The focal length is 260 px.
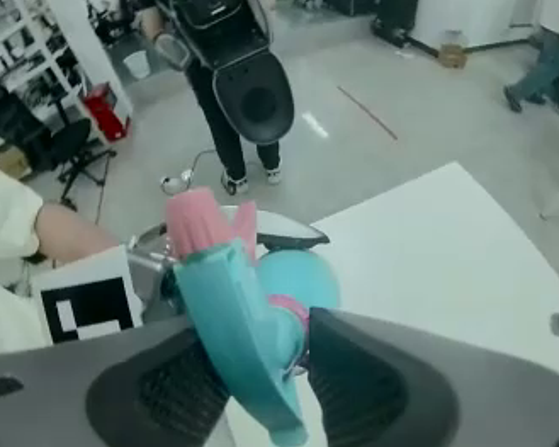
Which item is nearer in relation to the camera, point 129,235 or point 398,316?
point 398,316

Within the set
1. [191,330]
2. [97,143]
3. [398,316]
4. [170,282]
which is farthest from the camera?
[97,143]

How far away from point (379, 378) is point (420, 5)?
12.178 feet

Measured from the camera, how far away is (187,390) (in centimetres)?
8.3

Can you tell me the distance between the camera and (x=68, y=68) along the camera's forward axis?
6.184 ft

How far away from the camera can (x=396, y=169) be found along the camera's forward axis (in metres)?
1.67

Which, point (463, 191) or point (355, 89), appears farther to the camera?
point (355, 89)

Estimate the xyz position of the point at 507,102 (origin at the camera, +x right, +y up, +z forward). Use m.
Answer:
(2.324, 1.133, 1.900)

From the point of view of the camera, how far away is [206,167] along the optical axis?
6.208 ft

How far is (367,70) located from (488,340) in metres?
2.77

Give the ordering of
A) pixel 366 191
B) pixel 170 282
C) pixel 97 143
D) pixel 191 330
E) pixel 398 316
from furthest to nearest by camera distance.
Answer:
pixel 97 143, pixel 366 191, pixel 398 316, pixel 170 282, pixel 191 330

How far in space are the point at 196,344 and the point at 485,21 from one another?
4.11 meters

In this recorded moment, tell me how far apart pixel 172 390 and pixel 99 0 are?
590.1cm

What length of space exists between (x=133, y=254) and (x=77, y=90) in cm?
270.9

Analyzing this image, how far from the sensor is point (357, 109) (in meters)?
2.05

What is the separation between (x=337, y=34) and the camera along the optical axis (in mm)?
2786

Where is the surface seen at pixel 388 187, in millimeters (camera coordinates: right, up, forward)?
(716, 222, 1598)

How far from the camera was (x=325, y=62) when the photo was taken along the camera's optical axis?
2.57 m

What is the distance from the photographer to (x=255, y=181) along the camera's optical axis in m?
1.76

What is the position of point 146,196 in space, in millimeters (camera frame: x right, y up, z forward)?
(-1010, 188, 1810)

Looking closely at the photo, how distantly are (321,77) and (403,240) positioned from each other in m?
2.39

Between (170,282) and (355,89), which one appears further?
(355,89)

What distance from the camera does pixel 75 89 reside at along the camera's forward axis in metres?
1.79
